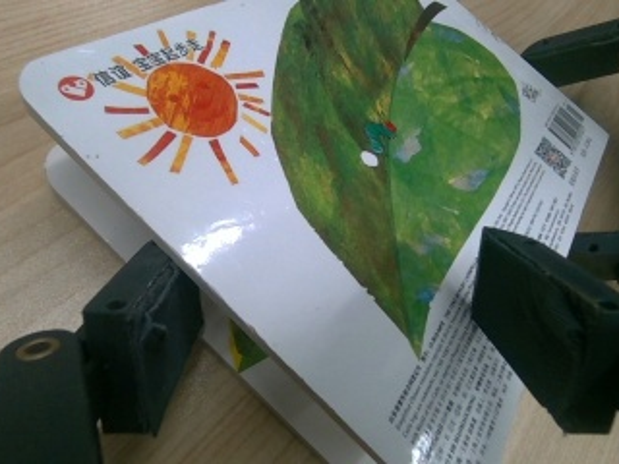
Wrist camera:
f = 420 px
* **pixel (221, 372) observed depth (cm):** 10.4
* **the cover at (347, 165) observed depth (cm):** 10.2
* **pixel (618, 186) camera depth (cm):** 20.4
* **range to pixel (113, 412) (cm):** 6.5
